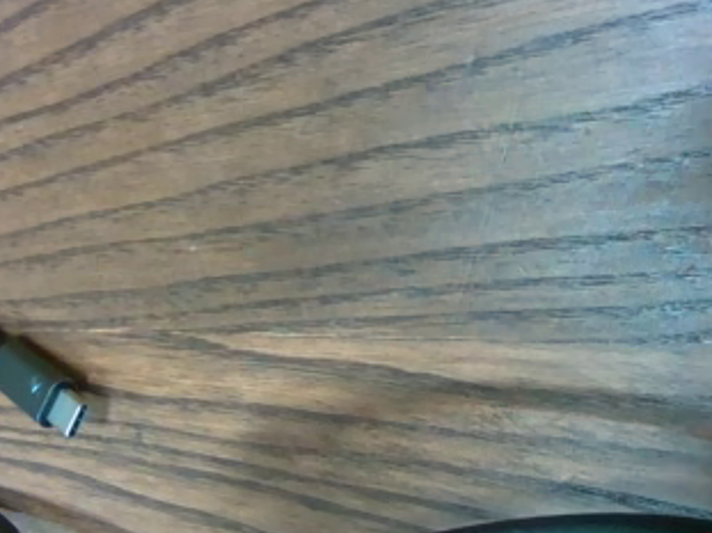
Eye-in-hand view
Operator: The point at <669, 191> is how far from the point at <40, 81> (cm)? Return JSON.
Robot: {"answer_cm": 12.2}
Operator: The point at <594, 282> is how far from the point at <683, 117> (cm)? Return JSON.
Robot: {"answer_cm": 2.3}
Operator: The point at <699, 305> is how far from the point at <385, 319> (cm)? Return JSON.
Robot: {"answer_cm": 4.6}
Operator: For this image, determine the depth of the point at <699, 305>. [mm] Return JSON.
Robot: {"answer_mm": 92}
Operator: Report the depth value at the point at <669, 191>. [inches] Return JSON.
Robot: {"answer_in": 3.6}
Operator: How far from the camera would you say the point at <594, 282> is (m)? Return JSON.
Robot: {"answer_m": 0.099}
